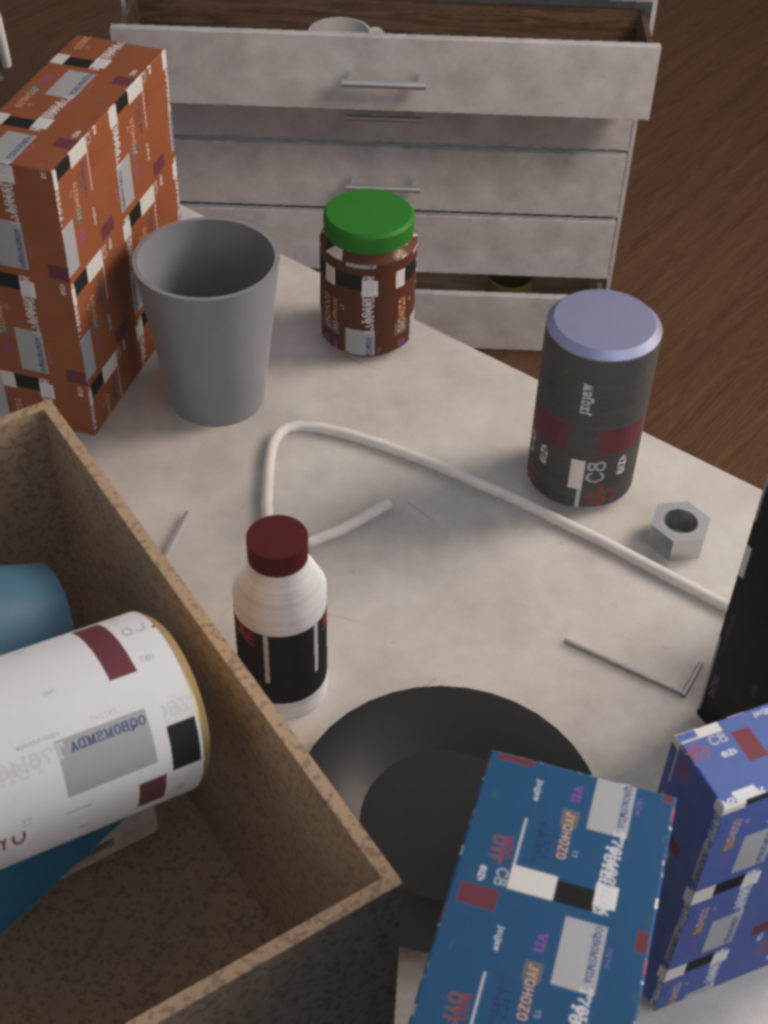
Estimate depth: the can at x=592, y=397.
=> approx. 78cm
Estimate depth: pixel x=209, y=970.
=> approx. 62cm
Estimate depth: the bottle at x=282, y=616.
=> approx. 67cm
